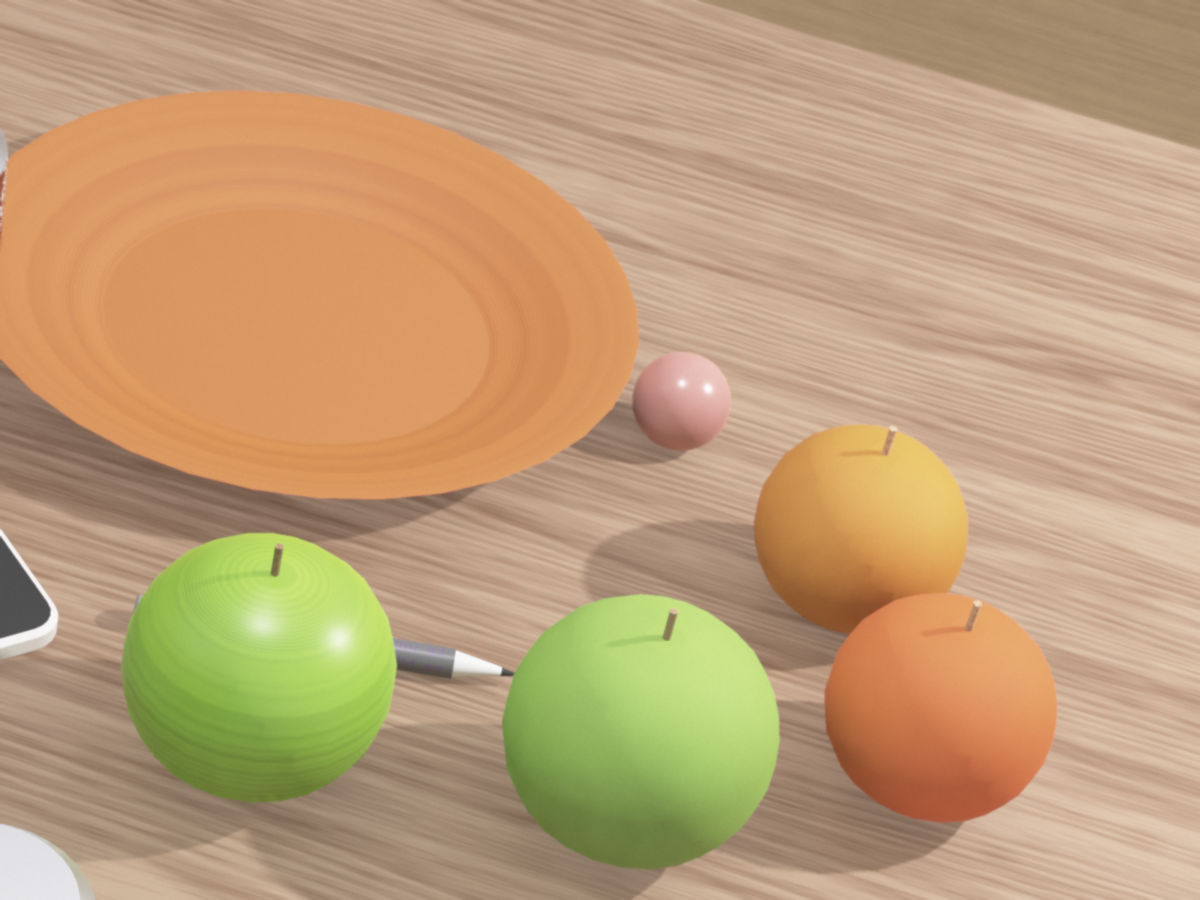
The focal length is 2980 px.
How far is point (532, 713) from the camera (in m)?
0.83
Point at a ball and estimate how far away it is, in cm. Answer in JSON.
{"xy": [681, 401], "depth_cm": 99.4}
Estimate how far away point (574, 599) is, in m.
0.95
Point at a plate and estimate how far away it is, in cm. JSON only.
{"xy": [307, 295], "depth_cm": 103.9}
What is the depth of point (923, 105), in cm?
123.0
